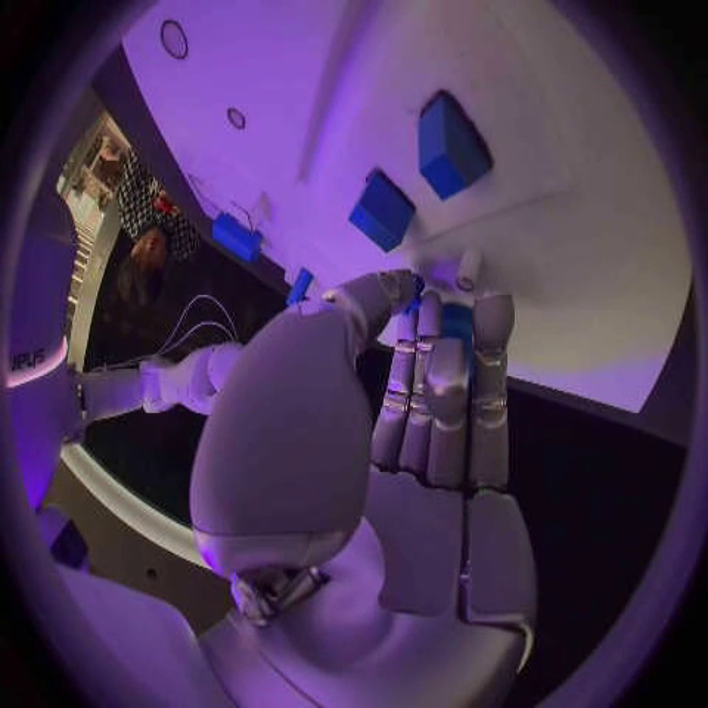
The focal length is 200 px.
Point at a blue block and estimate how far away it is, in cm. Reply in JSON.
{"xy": [382, 213], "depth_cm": 7.1}
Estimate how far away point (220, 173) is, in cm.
11.0
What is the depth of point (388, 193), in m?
0.07
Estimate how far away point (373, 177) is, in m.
0.07
